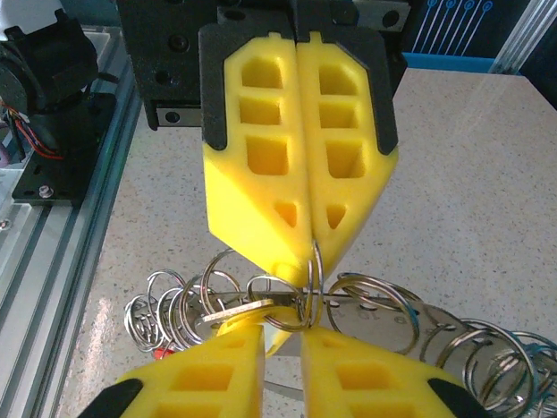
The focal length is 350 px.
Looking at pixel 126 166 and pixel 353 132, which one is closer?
pixel 353 132

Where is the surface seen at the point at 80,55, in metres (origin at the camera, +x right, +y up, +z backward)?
(-0.198, 0.153, -0.348)

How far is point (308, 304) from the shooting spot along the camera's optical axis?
0.283ft

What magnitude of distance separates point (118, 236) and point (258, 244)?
319 mm

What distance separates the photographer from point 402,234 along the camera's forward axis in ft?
1.332

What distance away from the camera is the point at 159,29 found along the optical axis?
0.108 m

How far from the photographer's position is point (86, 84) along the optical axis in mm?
366

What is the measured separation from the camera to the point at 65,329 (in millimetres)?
298

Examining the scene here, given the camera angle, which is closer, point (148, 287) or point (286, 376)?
point (286, 376)

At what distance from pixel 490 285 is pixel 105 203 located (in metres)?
0.433

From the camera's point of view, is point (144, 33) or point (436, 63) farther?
point (436, 63)

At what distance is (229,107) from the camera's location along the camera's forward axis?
3.40 inches

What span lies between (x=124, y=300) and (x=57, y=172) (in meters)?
0.181

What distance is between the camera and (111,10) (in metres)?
0.616

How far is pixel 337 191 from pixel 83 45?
1.225ft

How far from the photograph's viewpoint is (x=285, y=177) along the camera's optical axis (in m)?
0.083

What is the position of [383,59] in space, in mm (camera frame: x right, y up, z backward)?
(30, 42, -99)
